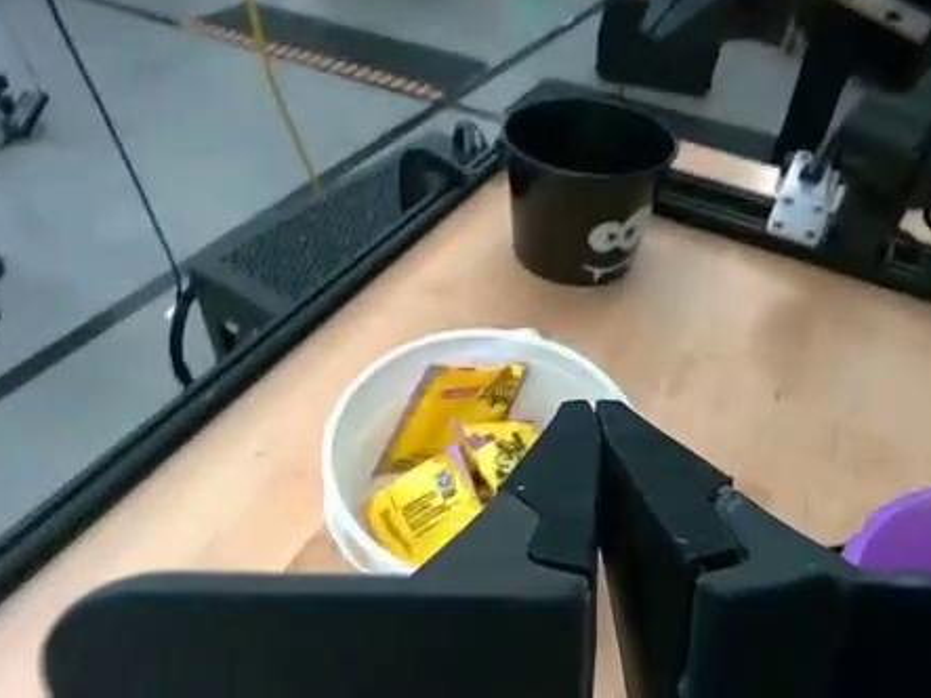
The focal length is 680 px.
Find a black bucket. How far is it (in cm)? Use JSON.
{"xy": [585, 190], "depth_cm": 52.7}
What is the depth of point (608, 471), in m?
0.086
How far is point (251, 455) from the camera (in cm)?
43.6
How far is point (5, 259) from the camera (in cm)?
189.1
